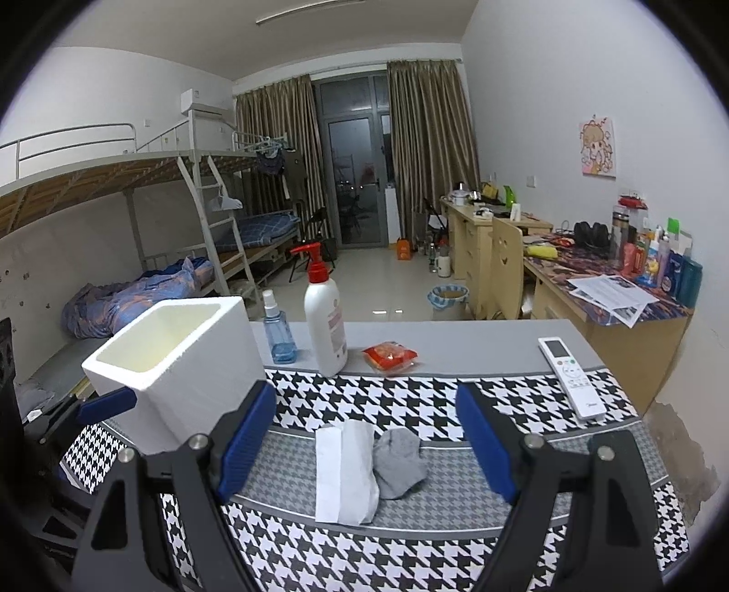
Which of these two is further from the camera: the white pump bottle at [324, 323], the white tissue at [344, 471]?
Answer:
The white pump bottle, I'd say.
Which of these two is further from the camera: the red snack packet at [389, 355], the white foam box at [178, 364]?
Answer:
The red snack packet, I'd say.
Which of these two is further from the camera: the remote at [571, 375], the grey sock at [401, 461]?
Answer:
The remote, I'd say.
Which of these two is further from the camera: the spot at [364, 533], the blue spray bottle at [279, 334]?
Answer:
The blue spray bottle at [279, 334], I'd say.
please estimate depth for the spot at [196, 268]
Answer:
The camera is 68.5 in from the spot at [196, 268].
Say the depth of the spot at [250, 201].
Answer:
The spot at [250, 201] sits about 147.2 in away.
